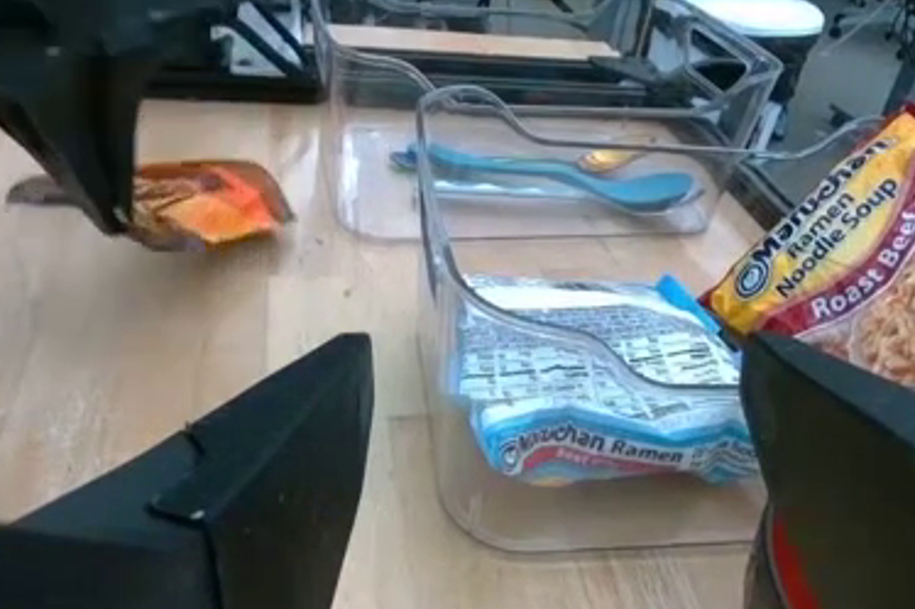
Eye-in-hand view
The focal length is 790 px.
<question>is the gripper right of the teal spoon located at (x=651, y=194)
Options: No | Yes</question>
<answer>No</answer>
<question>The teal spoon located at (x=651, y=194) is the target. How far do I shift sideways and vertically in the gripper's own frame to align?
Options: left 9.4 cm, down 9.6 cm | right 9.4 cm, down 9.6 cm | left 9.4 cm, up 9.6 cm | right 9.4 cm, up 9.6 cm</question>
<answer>right 9.4 cm, down 9.6 cm</answer>
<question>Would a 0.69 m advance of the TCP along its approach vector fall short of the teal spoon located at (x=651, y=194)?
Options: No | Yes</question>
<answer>No</answer>
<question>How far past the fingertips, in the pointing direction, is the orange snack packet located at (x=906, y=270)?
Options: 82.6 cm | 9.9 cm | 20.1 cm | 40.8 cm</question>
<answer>20.1 cm</answer>
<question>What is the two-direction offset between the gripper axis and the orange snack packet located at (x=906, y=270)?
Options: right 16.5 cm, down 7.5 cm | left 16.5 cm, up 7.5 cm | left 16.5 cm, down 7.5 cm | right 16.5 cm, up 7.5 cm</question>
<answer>right 16.5 cm, down 7.5 cm</answer>
